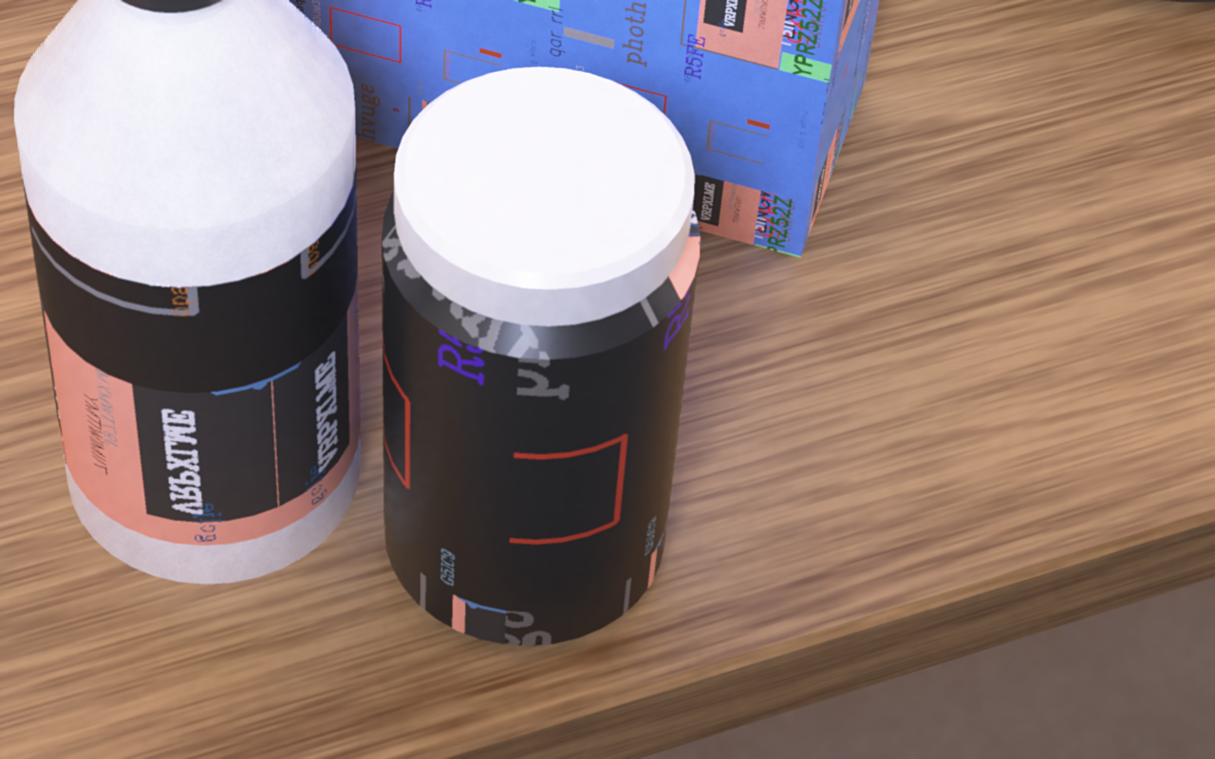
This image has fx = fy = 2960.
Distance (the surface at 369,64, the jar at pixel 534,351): 177 mm
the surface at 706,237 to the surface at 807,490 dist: 80 mm
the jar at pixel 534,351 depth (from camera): 572 mm
